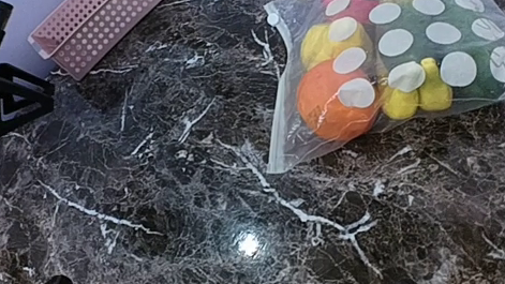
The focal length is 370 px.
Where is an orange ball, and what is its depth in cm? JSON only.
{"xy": [338, 103], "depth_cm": 27.8}
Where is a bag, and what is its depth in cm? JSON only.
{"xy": [397, 41], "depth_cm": 26.8}
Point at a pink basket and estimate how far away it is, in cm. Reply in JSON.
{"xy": [99, 14], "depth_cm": 61.3}
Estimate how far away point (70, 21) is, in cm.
76.5
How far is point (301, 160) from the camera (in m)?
0.299
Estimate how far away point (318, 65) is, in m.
0.316
